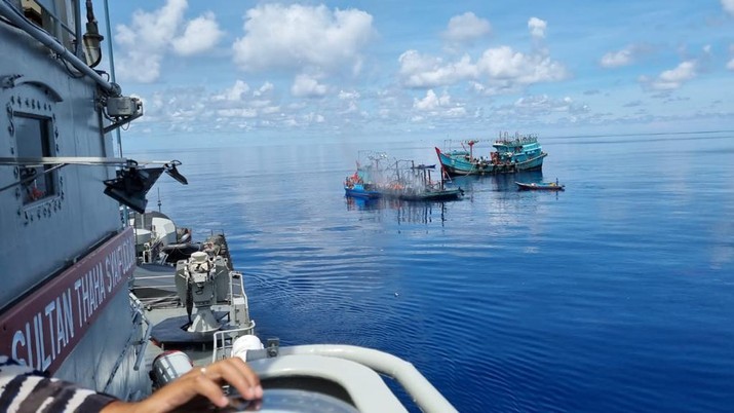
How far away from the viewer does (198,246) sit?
35.0 meters

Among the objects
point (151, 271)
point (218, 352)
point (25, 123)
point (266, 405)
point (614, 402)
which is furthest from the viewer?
point (151, 271)

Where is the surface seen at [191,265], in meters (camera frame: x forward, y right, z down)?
(14.99, -4.85, 1.63)

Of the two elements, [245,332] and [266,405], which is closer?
[266,405]

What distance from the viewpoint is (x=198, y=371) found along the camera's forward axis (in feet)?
5.92

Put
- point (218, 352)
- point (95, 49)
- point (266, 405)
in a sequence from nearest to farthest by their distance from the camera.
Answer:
point (266, 405)
point (95, 49)
point (218, 352)

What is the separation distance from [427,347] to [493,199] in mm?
53722

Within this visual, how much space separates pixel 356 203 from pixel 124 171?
70.6 meters

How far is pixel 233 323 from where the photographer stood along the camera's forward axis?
16.3 metres

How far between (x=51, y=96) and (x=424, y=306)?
946 inches

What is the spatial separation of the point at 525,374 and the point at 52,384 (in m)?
19.5

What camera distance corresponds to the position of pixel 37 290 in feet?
13.3

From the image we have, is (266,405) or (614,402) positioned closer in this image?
(266,405)

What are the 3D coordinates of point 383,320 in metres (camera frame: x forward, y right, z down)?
(25.80, 0.78, 5.40)

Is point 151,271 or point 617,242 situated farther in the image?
point 617,242

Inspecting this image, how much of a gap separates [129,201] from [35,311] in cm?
159

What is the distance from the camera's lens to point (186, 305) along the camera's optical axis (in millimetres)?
15305

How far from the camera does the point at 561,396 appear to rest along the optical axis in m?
17.7

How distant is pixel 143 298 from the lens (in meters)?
19.8

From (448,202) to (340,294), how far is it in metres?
44.1

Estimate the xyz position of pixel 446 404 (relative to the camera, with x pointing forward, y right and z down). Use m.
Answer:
(2.15, 0.31, 0.78)

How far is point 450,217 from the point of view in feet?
199

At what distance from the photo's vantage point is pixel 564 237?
45188 mm
